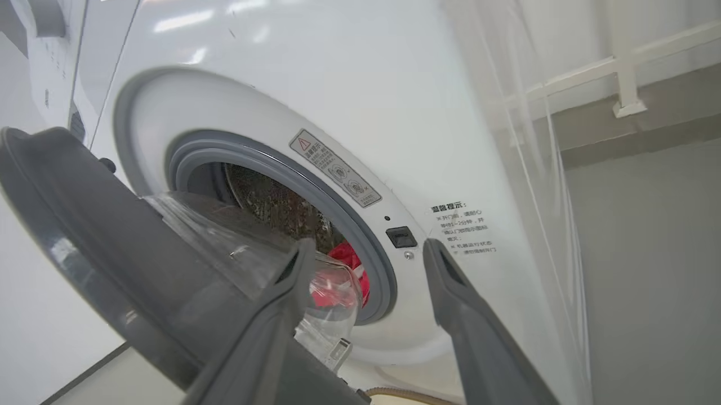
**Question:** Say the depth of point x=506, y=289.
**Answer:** approximately 8.0 in

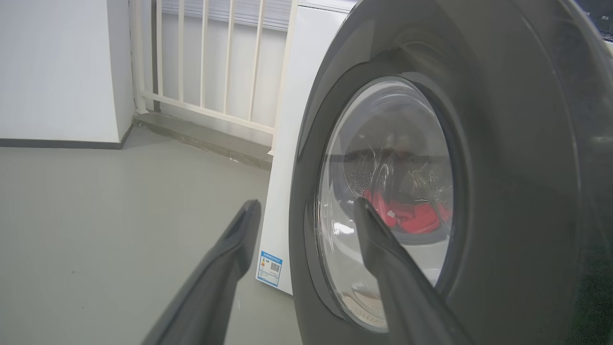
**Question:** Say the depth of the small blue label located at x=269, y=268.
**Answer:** approximately 26.7 in

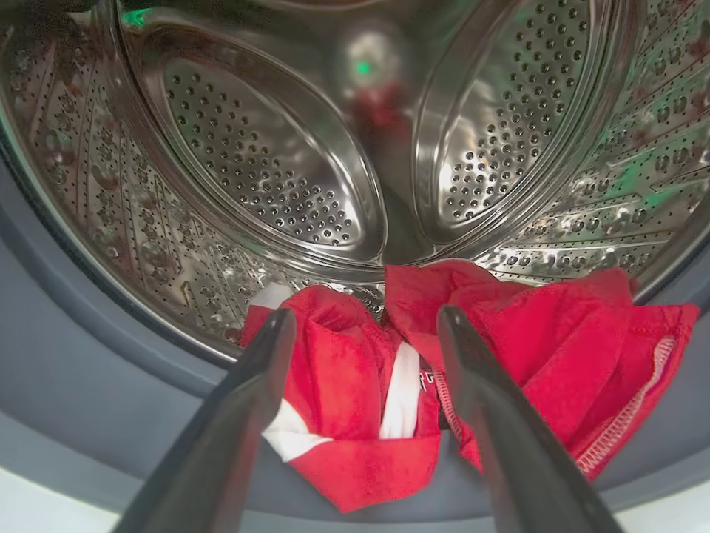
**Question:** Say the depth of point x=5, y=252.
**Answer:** approximately 6.1 in

